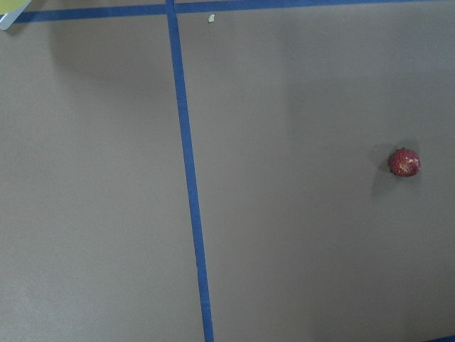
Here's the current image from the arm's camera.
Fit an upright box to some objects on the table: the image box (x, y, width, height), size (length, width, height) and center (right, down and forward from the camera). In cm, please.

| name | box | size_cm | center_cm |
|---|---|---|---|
| red strawberry | [388, 147, 32, 30] | [2.9, 2.5, 2.6] | [18.5, -0.9, 35.4] |

